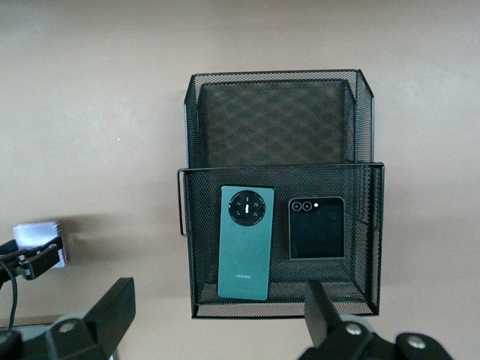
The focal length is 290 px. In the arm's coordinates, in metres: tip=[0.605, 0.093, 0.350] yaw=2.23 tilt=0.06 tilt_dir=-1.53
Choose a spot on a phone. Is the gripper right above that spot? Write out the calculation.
Phone: at (247, 206)
Going straight down, the gripper lands at: (239, 213)
Offset right in the picture ≈ 0.011 m
Offset up in the picture ≈ 0.009 m
Picture right, in the arm's axes = (cos(yaw), sin(yaw)) = (cos(2.23), sin(2.23)) = (-0.612, 0.790)
Picture up, in the arm's axes = (-sin(yaw), cos(yaw)) = (-0.790, -0.612)
Move = offset right × picture right + offset up × picture up = 0.011 × (-0.612, 0.790) + 0.009 × (-0.790, -0.612) = (-0.014, 0.003) m
Target = tip + move = (0.605, 0.093) + (-0.014, 0.003) = (0.591, 0.096) m
Length of the move = √((-0.014)² + 0.003²) = 0.014 m
Lined up (within 0.02 m)? 0.014 < 0.02, so yes
